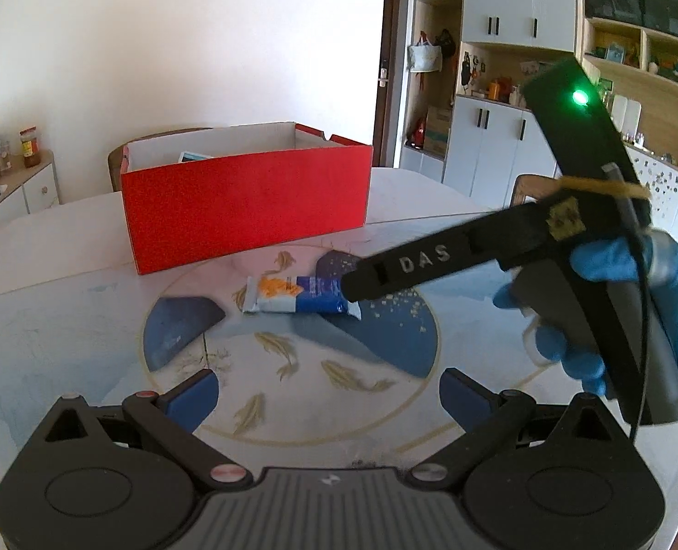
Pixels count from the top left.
is the camera less than 1 m away from pixel 416,180
Answer yes or no.
yes

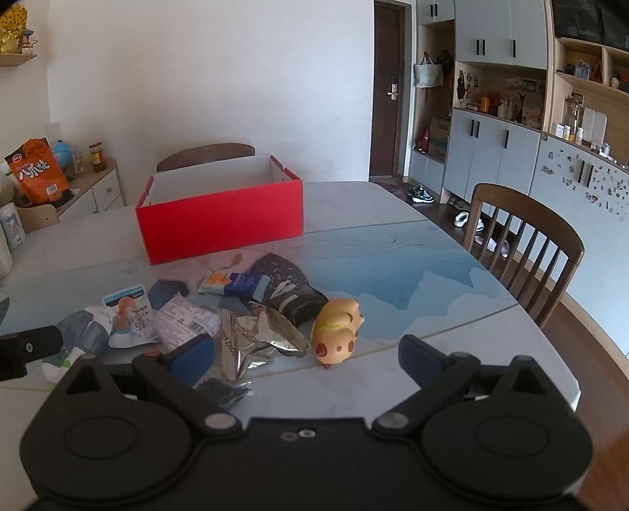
is the camera less than 0.3 m away from pixel 311,199
Answer yes or no.
no

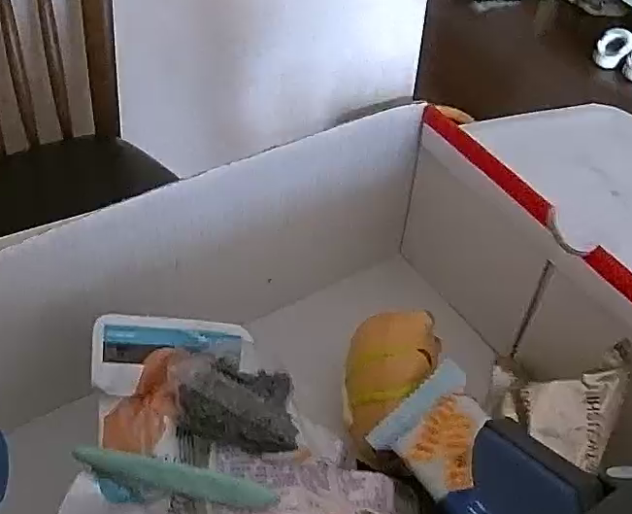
is the camera less than 0.66 m away from pixel 215,206
Answer yes or no.
yes

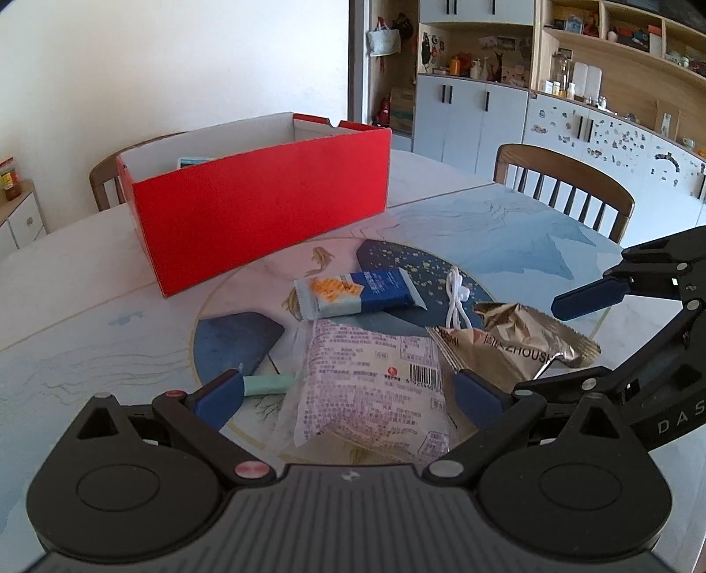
is the camera less than 5 m away from pixel 448,56
Answer yes or no.
yes

